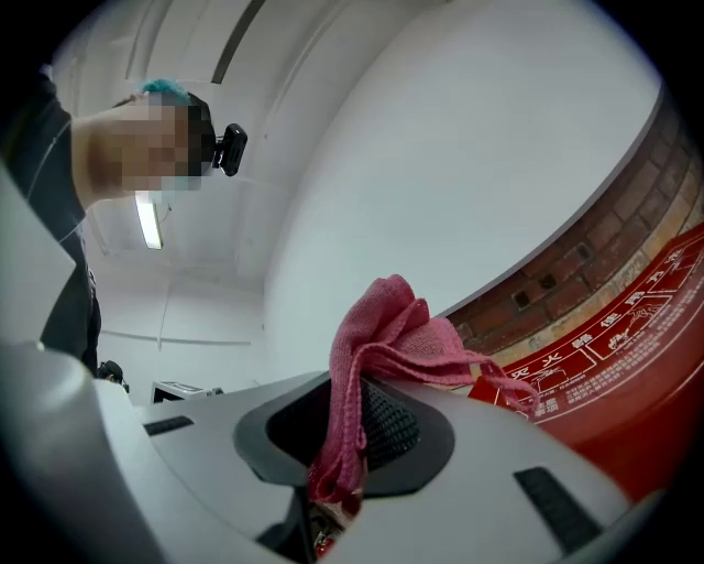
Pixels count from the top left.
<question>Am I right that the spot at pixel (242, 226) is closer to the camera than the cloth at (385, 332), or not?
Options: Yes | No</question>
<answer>No</answer>
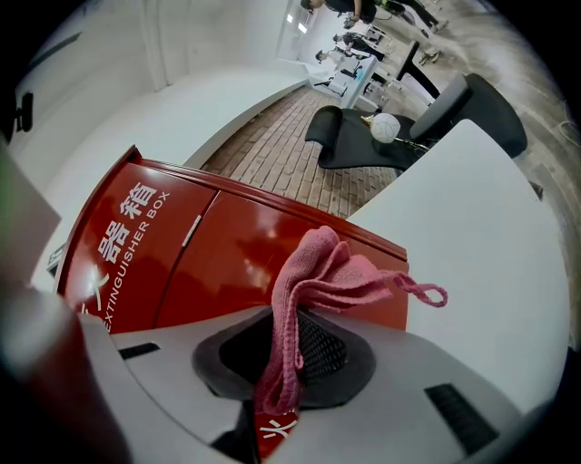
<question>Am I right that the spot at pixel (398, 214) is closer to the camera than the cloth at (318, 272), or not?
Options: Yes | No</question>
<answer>No</answer>
